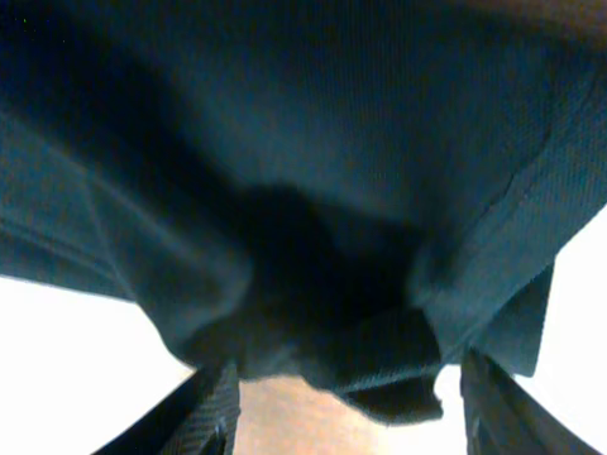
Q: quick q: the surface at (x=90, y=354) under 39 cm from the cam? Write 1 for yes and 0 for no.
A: 1
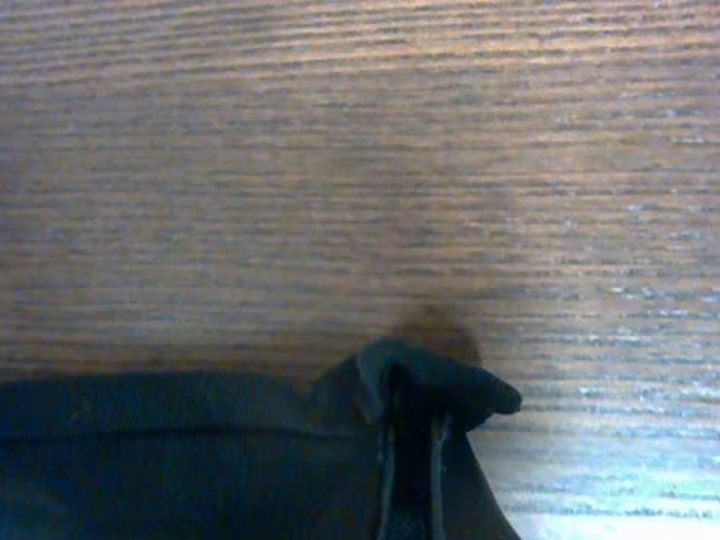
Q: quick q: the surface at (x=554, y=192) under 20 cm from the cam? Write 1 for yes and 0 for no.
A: 1
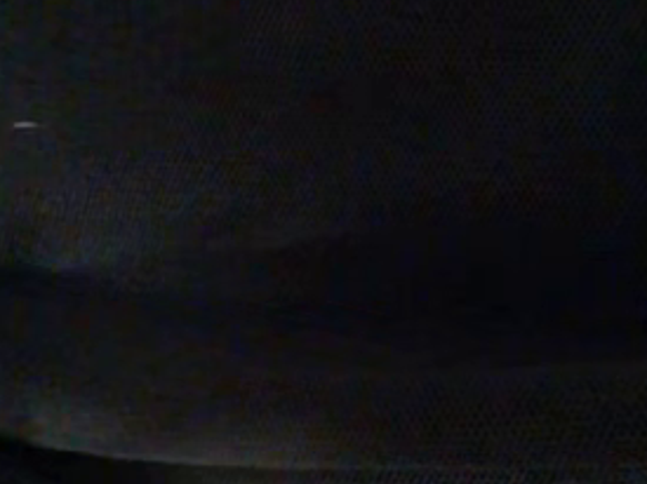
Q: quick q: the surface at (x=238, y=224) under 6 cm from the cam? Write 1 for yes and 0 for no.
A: 0
